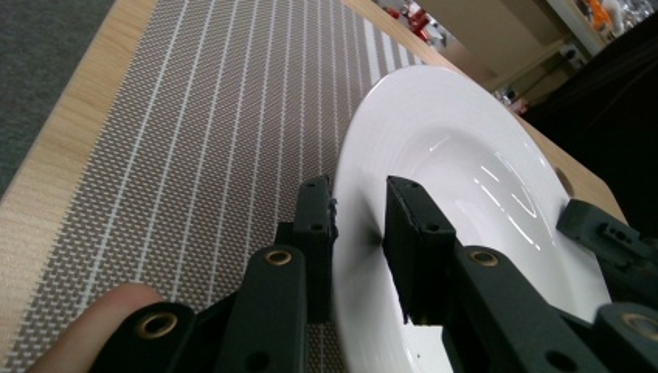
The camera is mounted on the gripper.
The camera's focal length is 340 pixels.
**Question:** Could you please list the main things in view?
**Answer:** I can see a plate, a striped woven mat, a wooden table, black gripper jaws, a fingertip and some blurry items in the background.

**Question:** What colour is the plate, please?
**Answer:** The plate is white.

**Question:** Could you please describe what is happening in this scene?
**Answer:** A black gripper is holding the rim of a shiny white plate above a wooden table with a woven, striped placemat on it. A fingertip shows at the lower left, and some blurry clutter can be seen in the background.

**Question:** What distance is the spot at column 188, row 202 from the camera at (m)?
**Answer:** ~0.14 m.

